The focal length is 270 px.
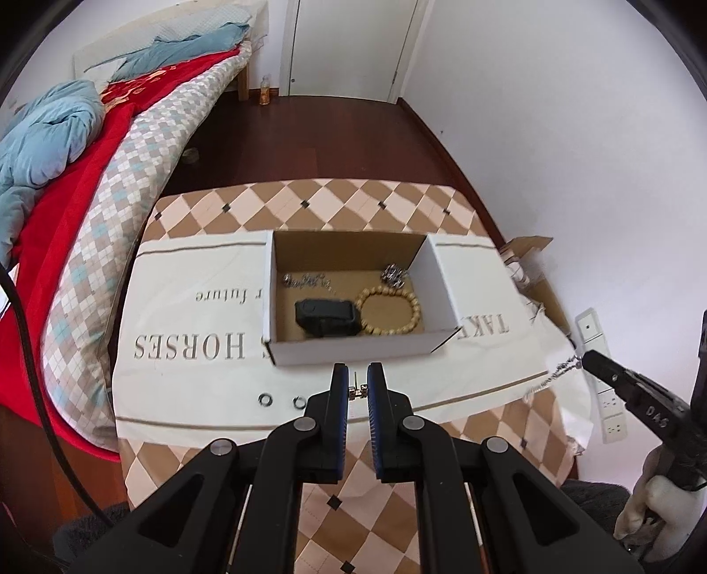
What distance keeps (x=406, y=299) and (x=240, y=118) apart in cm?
171.2

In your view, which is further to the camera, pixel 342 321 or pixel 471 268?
pixel 471 268

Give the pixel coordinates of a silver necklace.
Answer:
[558, 371]

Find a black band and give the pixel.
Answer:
(325, 316)

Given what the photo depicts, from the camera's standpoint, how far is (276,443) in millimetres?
62

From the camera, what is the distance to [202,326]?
26.8cm

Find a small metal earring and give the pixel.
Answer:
(357, 390)

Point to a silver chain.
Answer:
[309,281]

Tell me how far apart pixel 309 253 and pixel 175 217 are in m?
0.235

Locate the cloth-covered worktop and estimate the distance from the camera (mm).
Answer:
(185, 318), 268 mm

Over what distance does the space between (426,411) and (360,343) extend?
0.374ft

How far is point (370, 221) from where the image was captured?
1.273ft

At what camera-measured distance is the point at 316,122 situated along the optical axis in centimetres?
139.3

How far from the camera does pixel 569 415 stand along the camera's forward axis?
0.521 metres

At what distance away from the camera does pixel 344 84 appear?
62.80 inches

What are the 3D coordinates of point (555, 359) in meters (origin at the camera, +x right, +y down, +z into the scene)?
(0.580, 0.173, 0.618)

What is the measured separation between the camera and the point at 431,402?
275 millimetres

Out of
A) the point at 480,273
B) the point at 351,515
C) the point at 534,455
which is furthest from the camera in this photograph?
the point at 480,273

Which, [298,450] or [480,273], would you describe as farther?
[480,273]

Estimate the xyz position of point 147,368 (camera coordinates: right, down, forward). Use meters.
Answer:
(-0.231, 0.076, 0.229)

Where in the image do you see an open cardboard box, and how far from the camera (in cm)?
(353,348), 24.3 cm

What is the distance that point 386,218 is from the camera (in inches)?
15.65

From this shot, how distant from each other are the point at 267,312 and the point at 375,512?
221mm
